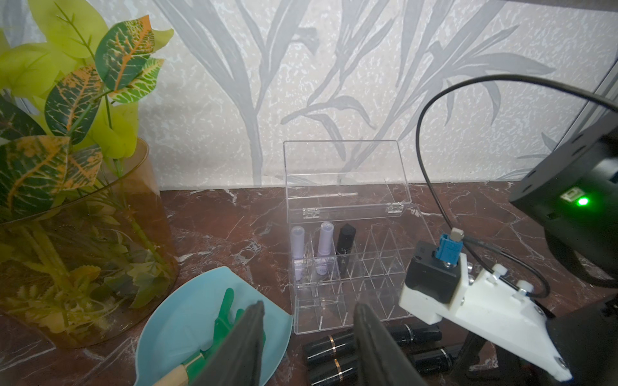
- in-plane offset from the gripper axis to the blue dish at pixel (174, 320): left 0.154 metres and down 0.149 metres
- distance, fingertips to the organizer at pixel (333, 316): 0.199 metres
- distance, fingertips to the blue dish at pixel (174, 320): 0.235 metres
